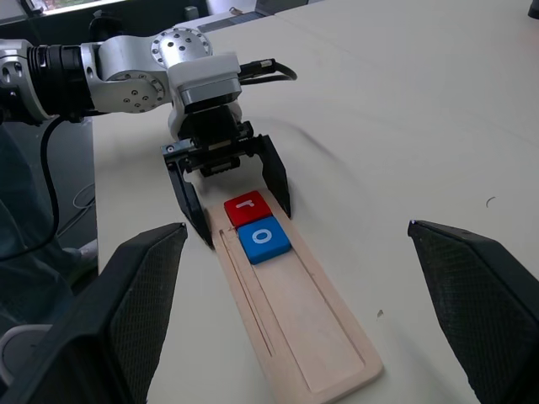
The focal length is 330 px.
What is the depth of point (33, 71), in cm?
28.0
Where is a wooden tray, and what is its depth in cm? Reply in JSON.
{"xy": [317, 355], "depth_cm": 19.0}
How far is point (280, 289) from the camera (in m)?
0.225
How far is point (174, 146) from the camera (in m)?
0.273
